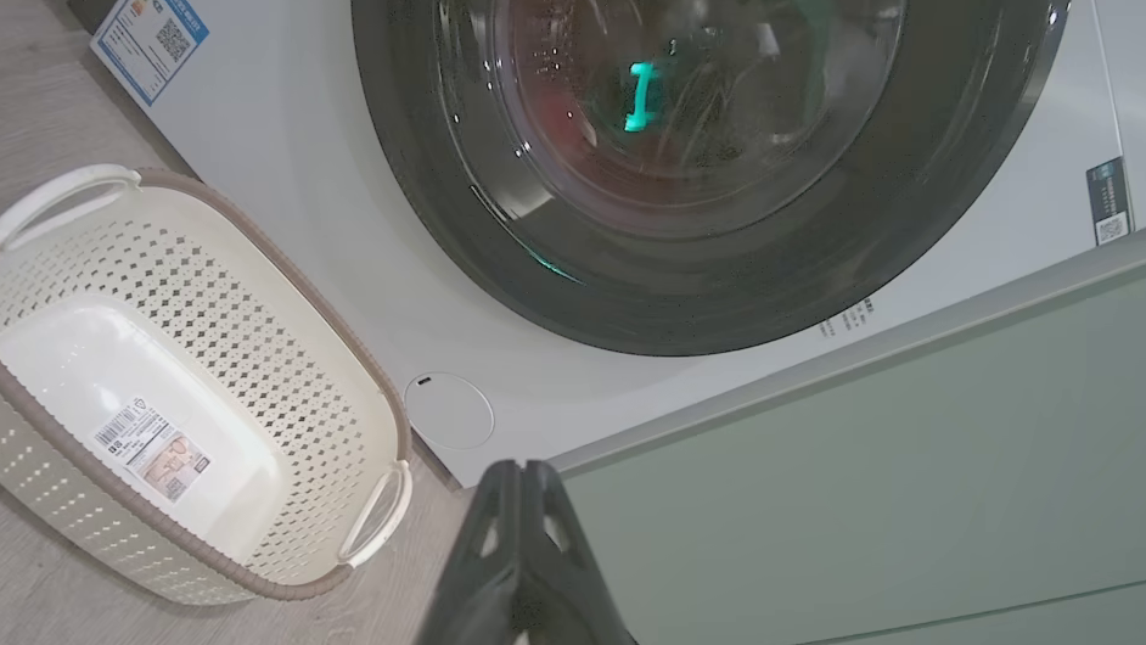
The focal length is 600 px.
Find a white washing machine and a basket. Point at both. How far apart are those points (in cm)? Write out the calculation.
White washing machine: pixel (619, 191), depth ≈ 52.7 cm
Basket: pixel (166, 396), depth ≈ 52.4 cm
Gap in the image plane ≈ 43.9 cm
Depth gap = 52.7 − 52.4 = 0.3 cm
Distance = √(gap in the image plane² + depth gap²) = √(43.9² + 0.3²) = 43.9 cm
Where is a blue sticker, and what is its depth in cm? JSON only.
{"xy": [155, 31], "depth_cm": 53.9}
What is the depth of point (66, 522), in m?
0.395
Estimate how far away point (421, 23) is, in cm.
45.2
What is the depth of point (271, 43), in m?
0.517
